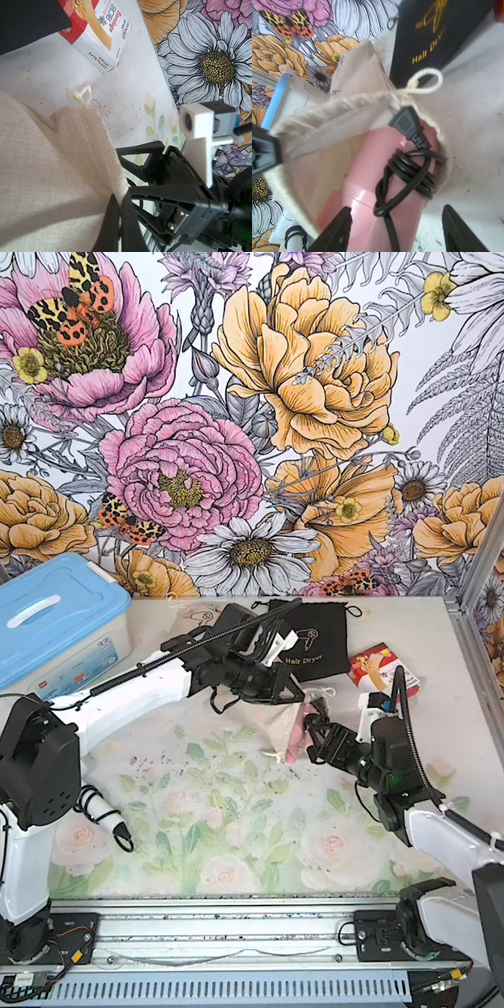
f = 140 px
How should I move — left/right, up/down — so the gripper aims at the beige cloth drawstring pouch at (319, 115)? A rough figure will do.
5 centimetres left and 5 centimetres up
Distance the end effector must still advance to draw level with the beige cloth drawstring pouch at (319, 115)? A rough figure will do.
3 centimetres
